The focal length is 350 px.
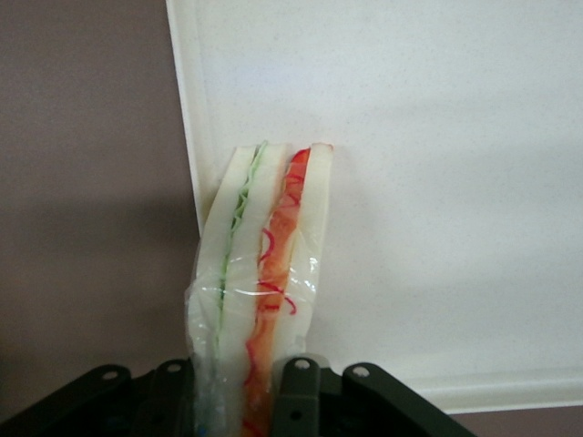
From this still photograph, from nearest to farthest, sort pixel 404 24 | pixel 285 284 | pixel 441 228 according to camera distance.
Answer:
pixel 285 284 < pixel 404 24 < pixel 441 228

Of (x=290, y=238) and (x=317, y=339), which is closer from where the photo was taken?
(x=290, y=238)

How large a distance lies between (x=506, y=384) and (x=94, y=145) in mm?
281

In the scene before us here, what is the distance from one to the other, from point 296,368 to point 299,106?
0.409 feet

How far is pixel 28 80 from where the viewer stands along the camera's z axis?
181mm

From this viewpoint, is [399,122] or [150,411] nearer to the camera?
[150,411]

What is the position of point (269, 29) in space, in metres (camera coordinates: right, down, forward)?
(-0.012, -0.094, 0.171)

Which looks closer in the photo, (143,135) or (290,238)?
(290,238)

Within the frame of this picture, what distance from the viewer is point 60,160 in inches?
7.49

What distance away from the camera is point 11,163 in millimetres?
191

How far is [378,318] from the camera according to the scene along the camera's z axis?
0.208m

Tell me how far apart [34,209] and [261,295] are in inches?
6.22

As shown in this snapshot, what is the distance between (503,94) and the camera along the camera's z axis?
0.178m

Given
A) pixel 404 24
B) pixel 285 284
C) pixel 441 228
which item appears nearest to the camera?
pixel 285 284

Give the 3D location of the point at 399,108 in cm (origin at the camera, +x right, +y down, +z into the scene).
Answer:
(5.4, -5.8, 18.0)

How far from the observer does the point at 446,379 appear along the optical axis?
8.60 inches

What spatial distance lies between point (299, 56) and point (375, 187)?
0.077 metres

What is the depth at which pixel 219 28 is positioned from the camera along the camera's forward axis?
171mm

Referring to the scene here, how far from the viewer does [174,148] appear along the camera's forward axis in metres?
0.188

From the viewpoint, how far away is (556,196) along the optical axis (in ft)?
0.625

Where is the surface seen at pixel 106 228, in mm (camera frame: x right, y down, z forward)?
(-107, 3, 199)

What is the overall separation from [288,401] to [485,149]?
0.162 m

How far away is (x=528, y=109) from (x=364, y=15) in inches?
3.80
